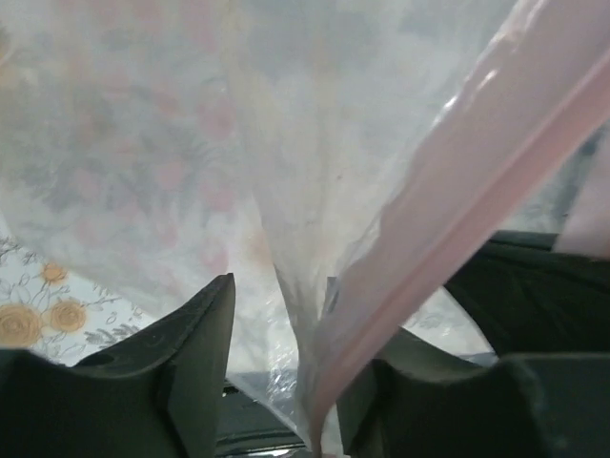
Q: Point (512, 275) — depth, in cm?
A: 12.4 centimetres
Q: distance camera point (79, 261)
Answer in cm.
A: 32.3 centimetres
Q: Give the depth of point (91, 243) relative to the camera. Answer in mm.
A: 323 millimetres
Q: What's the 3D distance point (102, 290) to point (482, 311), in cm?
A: 29.9 centimetres
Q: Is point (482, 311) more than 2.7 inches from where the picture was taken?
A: yes
